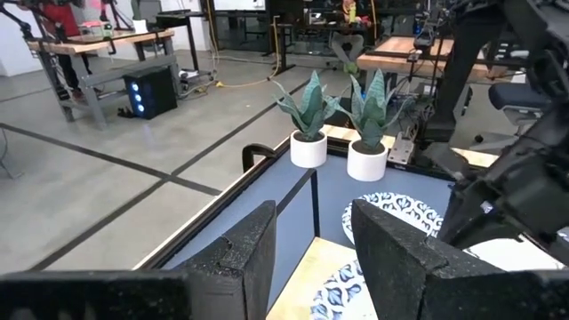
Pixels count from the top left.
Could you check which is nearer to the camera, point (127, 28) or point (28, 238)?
Point (28, 238).
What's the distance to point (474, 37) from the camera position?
0.51 m.
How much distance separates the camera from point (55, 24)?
2.63 m.
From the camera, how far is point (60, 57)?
2.91 m.
